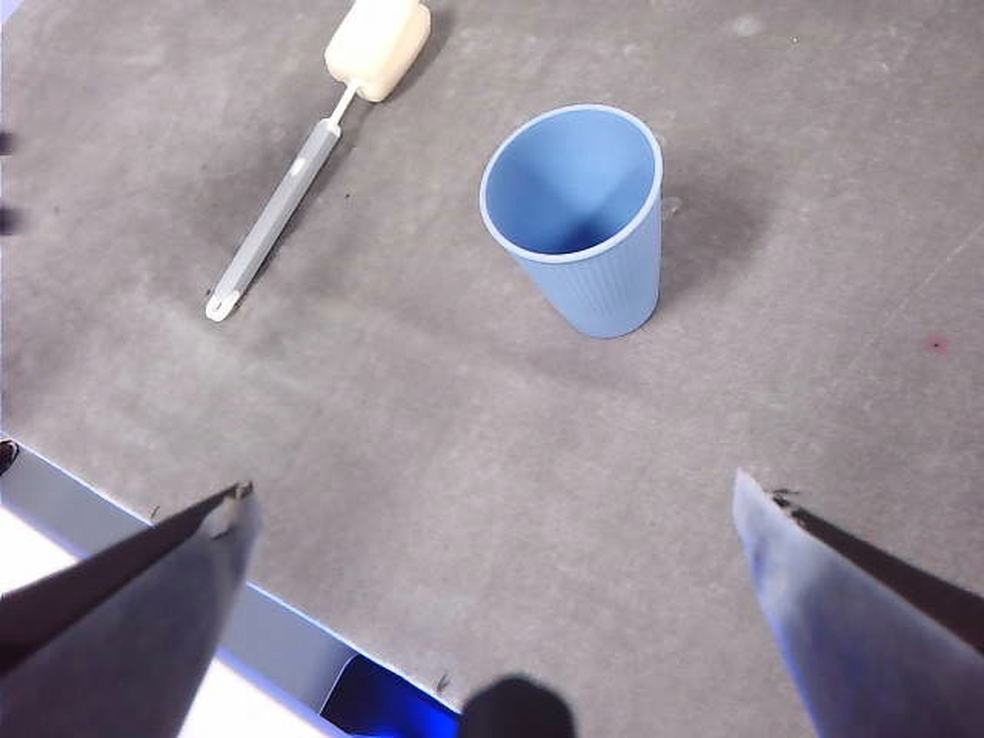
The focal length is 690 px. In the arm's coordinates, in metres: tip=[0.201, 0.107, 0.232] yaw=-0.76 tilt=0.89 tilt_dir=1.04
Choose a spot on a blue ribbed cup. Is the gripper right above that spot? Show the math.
Blue ribbed cup: at (569, 199)
Going straight down, the gripper lands at: (627, 641)
Offset right in the image ~ -0.005 m
Offset up in the image ~ 0.206 m
Image right, in the arm's axes = (cos(yaw), sin(yaw)) = (cos(-0.76), sin(-0.76)) = (0.725, -0.689)
Image up, in the arm's axes = (-sin(yaw), cos(yaw)) = (0.689, 0.725)
Move = offset right * image right + offset up * image up = -0.005 * (0.725, -0.689) + 0.206 * (0.689, 0.725) = (0.138, 0.153) m
New position = tip + move = (0.201, 0.107) + (0.138, 0.153) = (0.339, 0.260) m
Distance to move = sqrt(0.138**2 + 0.153**2) = 0.206 m
Lined up (within 0.02 m)? 0.206 >= 0.02, so no
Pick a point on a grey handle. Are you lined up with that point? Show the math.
Grey handle: at (326, 134)
Going straight down, the gripper lands at: (627, 641)
Offset right in the image ~ -0.185 m
Offset up in the image ~ 0.343 m
Image right, in the arm's axes = (cos(yaw), sin(yaw)) = (cos(-0.76), sin(-0.76)) = (0.725, -0.689)
Image up, in the arm's axes = (-sin(yaw), cos(yaw)) = (0.689, 0.725)
Move = offset right * image right + offset up * image up = -0.185 * (0.725, -0.689) + 0.343 * (0.689, 0.725) = (0.102, 0.376) m
New position = tip + move = (0.201, 0.107) + (0.102, 0.376) = (0.303, 0.483) m
Distance to move = sqrt(0.102**2 + 0.376**2) = 0.390 m
Lined up (within 0.02 m)? 0.390 >= 0.02, so no
